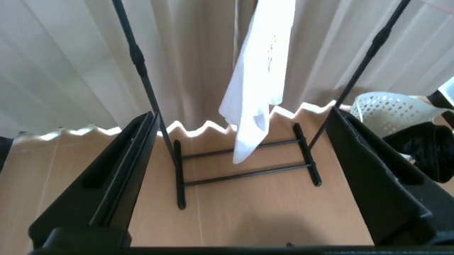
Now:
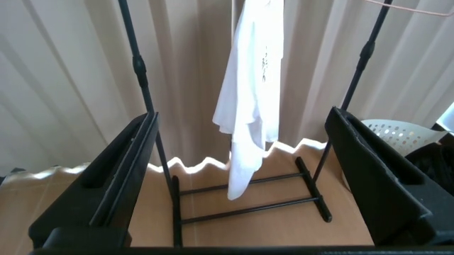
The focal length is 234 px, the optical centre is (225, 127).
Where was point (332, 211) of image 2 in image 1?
[322, 177]
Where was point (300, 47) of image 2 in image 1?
[310, 17]
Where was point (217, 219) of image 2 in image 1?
[217, 182]
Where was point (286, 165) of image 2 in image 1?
[284, 130]
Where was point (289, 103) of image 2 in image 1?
[292, 73]
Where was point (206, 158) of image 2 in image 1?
[207, 121]
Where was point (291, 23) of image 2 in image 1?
out of view
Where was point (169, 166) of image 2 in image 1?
[170, 131]
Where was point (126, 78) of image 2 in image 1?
[123, 52]
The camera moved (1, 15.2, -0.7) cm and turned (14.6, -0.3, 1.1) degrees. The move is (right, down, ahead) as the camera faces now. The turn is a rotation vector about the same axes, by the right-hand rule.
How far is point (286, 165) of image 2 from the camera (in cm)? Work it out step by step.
In image 1: (284, 130)
Lens distortion: small
With the camera's turn undone = (284, 130) rotated by (-14.6, 0.3, -1.1) degrees = (288, 190)
Parallax in y = 190 - 165 = 25 px
Pixels from centre = 190 - 127 = 63 px
Depth = (focal length * move down - pixels from centre * move ahead) / parallax = (234 * 15.2 - 63 * (-0.7)) / 25 = (3556.8 - (-44.1)) / 25 = 3600.9 / 25 = 144.0 cm
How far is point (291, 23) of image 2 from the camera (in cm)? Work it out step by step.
In image 1: out of view, so can't triangulate
Depth: about 92.6 cm
